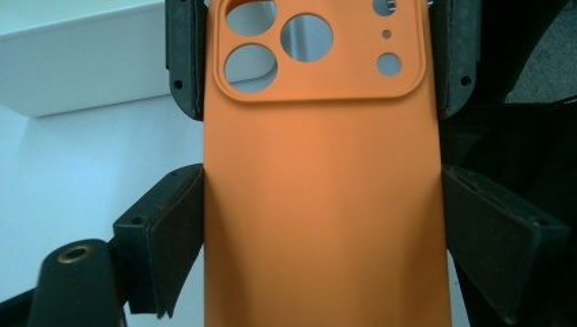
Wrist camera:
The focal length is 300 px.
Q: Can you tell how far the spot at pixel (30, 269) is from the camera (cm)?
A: 23.2
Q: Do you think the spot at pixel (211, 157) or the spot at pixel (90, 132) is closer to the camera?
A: spot at pixel (211, 157)
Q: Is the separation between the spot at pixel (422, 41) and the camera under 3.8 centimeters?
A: no
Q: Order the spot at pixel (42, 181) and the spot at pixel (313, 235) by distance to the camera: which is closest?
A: spot at pixel (313, 235)
